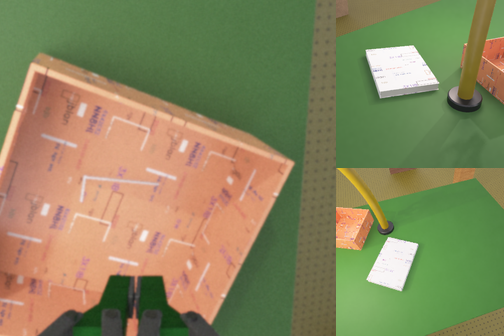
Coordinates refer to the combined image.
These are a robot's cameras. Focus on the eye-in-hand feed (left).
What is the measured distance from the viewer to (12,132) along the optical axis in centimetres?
25.1

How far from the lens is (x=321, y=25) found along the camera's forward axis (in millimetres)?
1197

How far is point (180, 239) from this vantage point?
40.4cm

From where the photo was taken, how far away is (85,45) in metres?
0.32

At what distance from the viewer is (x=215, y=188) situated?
392 mm

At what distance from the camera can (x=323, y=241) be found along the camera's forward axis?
4.940ft

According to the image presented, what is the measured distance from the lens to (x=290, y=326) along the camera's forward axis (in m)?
0.49

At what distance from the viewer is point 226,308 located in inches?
17.93
